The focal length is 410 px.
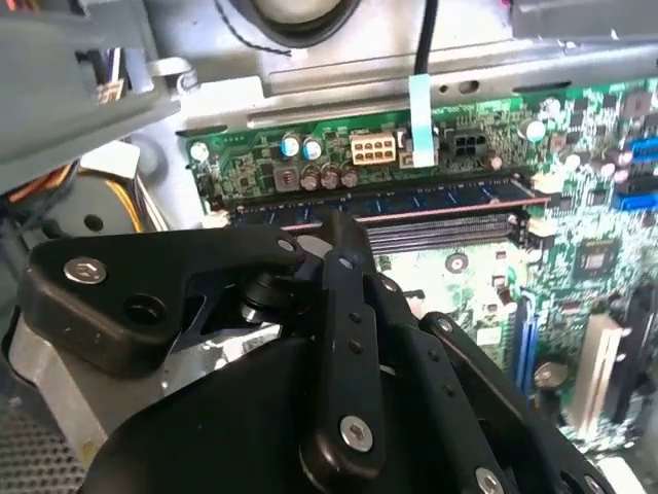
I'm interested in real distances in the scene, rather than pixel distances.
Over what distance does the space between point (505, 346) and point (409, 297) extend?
0.07 m

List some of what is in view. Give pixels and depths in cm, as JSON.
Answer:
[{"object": "ram", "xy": [432, 197], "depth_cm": 17.5}]

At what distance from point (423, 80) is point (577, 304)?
154 millimetres

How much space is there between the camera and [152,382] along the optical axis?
0.07m

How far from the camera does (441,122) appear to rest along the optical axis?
0.18m

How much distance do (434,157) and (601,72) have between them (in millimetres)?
85

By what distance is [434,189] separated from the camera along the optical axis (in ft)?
0.59

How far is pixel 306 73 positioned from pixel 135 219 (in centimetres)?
11.2

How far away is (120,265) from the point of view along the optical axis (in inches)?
2.95

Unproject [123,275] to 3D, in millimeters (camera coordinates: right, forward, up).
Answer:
(-37, 73, -5)

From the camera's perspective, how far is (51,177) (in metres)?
0.16

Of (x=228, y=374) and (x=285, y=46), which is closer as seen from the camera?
(x=228, y=374)

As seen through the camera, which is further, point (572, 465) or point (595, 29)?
point (595, 29)

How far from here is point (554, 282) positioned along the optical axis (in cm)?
21.8

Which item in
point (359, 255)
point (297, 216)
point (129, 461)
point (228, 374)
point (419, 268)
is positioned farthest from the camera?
point (419, 268)

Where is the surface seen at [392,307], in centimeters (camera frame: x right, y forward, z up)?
(1.7, 11.0, -1.6)

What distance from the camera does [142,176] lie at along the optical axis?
204 millimetres

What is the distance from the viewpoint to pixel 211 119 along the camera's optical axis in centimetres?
18.9
